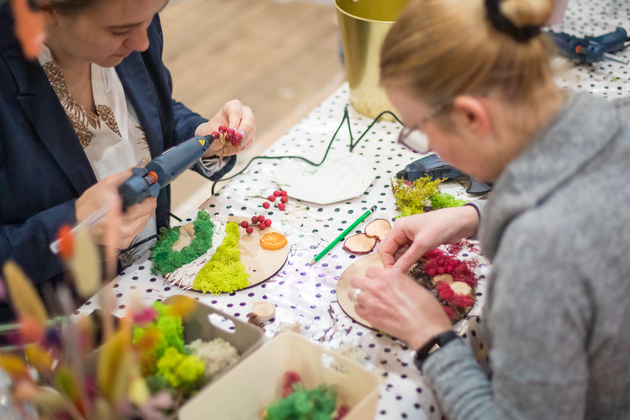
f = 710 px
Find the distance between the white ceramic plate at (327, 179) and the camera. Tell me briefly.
Its depth is about 122 cm.
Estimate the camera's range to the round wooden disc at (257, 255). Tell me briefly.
That's 107 cm.
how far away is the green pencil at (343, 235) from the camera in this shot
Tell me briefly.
The camera is 109 cm from the green pencil at (343, 235).
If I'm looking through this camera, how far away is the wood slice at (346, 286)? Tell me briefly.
It's 100 cm away.
